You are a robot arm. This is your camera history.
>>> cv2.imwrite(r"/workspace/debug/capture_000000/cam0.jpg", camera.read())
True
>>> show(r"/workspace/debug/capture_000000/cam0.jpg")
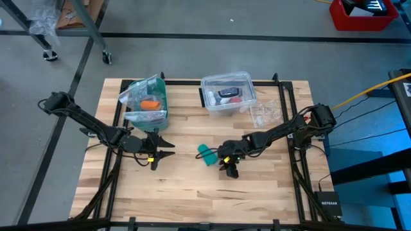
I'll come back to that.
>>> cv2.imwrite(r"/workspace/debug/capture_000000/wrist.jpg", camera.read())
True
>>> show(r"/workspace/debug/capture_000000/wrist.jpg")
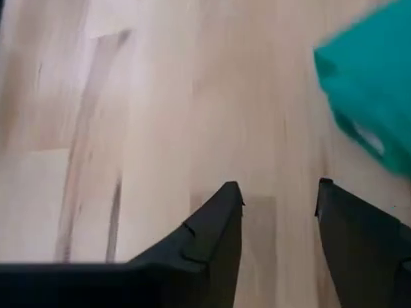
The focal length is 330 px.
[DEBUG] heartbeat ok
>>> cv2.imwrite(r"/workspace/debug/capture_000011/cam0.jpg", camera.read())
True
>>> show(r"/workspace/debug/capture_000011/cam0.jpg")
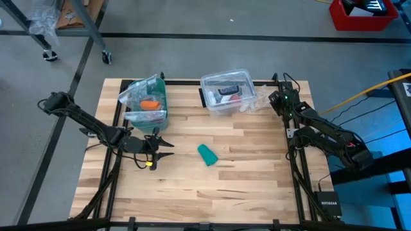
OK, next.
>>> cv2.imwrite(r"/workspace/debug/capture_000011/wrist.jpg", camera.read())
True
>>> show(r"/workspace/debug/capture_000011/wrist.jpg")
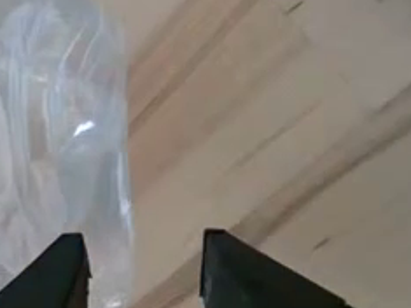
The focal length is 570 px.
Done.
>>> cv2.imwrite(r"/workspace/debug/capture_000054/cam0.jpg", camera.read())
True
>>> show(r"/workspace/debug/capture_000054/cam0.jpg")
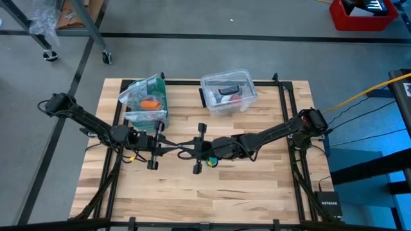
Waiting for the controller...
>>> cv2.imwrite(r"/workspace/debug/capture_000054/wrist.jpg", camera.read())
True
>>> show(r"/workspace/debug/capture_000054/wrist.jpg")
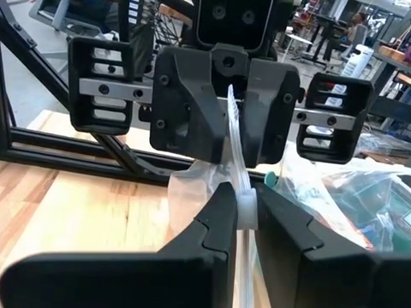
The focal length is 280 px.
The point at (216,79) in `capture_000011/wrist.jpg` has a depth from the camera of 13.8 cm.
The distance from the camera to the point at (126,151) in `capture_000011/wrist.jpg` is 15.1 cm.
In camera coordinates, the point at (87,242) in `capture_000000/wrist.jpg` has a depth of 18.9 cm.
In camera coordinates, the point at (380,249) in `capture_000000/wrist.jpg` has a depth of 6.0 cm.
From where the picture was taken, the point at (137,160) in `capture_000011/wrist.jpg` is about 15.0 cm away.
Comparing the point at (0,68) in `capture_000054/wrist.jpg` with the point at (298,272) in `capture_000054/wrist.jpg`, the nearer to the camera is the point at (298,272) in `capture_000054/wrist.jpg`.
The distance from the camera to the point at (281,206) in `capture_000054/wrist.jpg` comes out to 8.1 cm.
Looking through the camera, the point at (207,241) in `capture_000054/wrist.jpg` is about 6.3 cm away.
